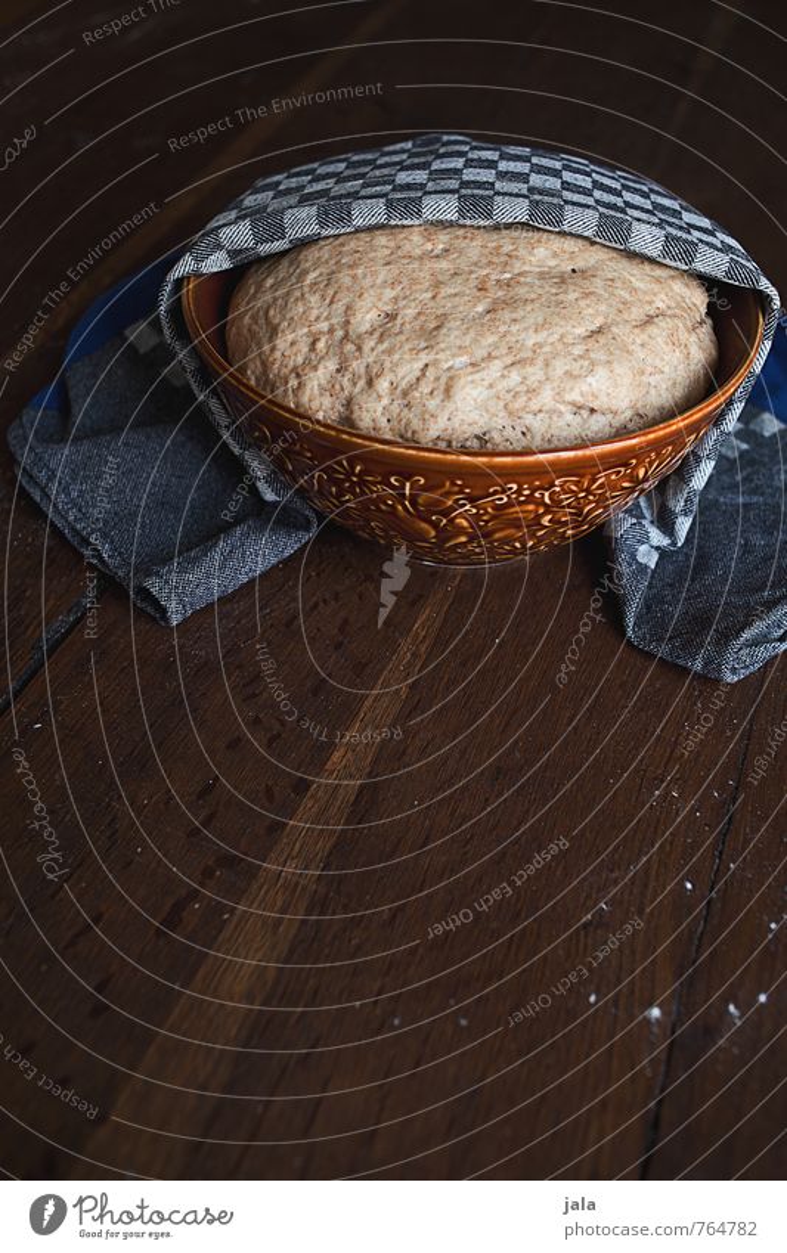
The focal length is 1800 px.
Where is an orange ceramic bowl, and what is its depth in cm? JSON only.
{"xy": [456, 478], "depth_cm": 81.0}
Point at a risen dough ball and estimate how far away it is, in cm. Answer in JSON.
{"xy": [476, 337], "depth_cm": 84.2}
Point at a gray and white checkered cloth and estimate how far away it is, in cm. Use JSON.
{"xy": [448, 182], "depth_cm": 89.6}
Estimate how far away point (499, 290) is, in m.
0.862
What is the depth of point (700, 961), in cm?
77.3
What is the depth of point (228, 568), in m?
0.917
